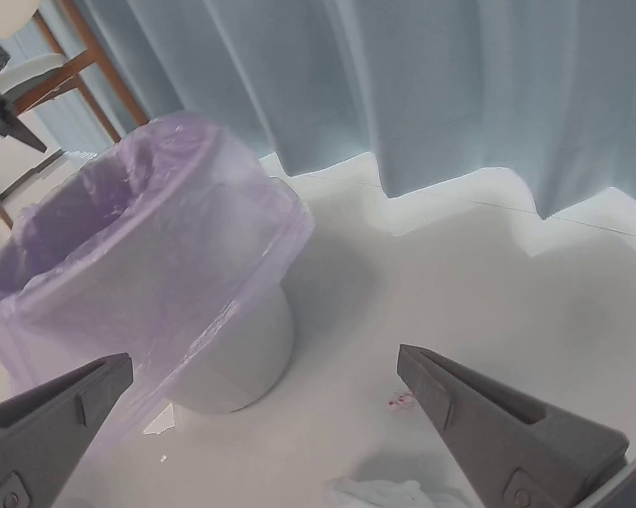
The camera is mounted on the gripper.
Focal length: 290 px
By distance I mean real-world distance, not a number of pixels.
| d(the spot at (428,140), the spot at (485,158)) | 10.2cm |
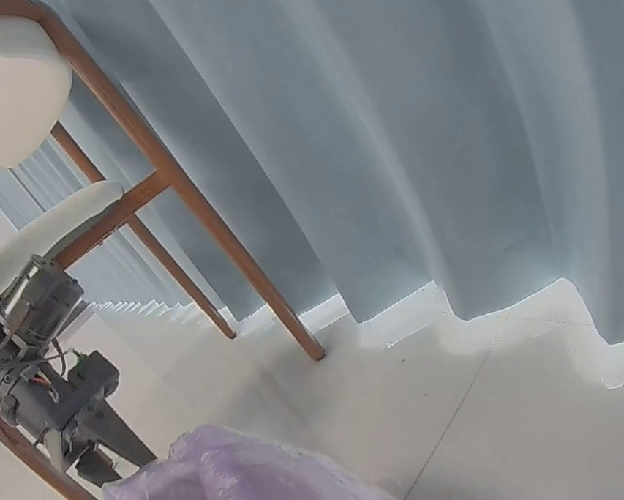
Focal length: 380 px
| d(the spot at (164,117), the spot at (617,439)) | 73.7cm |
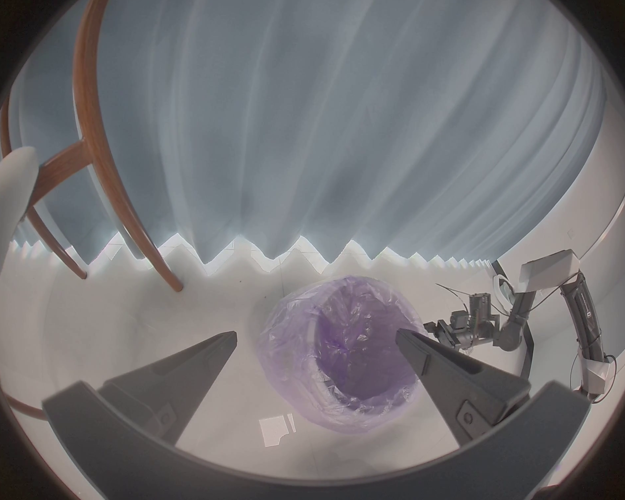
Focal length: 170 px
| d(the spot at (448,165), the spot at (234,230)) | 61.5cm |
